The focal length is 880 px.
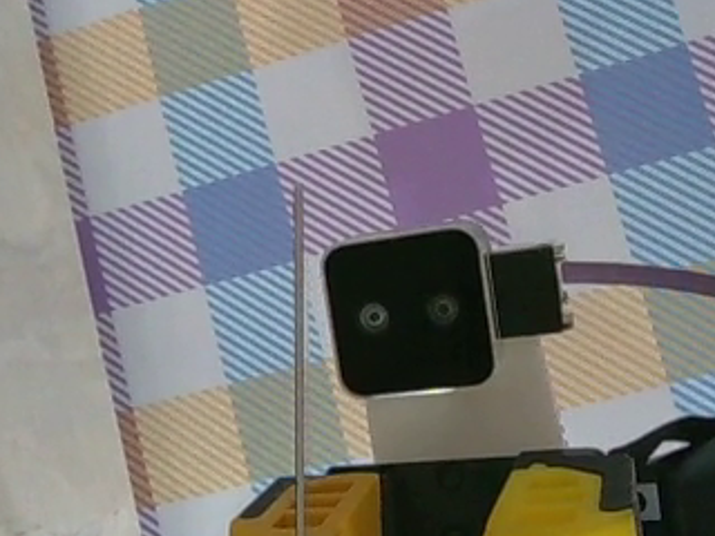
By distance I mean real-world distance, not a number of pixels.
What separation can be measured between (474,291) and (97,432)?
49.1 centimetres

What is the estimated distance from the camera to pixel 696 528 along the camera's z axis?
266mm

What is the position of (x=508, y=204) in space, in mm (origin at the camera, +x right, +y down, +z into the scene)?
(126, -53, 756)

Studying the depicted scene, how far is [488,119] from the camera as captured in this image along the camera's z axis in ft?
2.509

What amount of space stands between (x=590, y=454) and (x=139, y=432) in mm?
626

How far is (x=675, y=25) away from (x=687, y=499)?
578 mm

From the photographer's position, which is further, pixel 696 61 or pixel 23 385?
pixel 696 61

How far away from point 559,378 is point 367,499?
571 millimetres

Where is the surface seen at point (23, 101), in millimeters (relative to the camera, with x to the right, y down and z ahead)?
(-261, -130, 671)

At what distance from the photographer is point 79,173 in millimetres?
801

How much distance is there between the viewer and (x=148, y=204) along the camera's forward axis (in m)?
0.791

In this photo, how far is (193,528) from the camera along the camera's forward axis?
754 mm

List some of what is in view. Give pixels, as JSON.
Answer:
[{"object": "credit card", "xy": [298, 387]}]

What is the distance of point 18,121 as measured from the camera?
65.6 centimetres

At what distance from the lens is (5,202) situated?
59.7 cm

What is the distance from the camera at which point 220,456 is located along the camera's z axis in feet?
2.486

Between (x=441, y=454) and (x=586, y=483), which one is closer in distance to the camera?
(x=586, y=483)

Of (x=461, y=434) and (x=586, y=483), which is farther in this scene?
(x=461, y=434)
